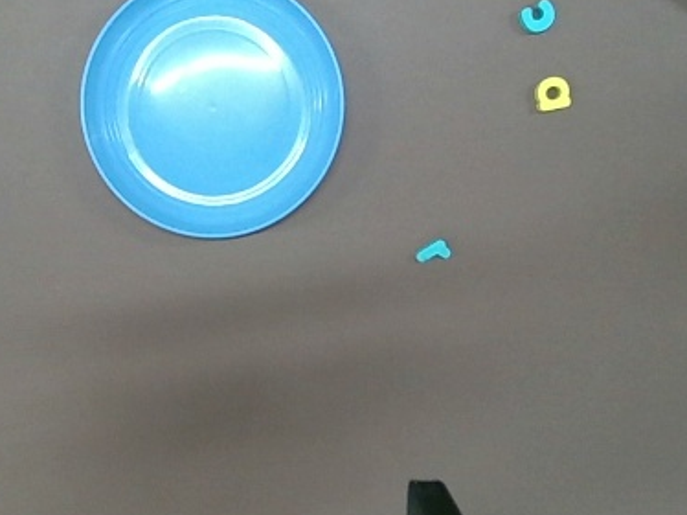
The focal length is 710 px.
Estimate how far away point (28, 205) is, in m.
0.564
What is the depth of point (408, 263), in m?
0.571
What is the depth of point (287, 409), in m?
0.585
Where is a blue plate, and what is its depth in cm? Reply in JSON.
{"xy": [212, 100], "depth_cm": 54.7}
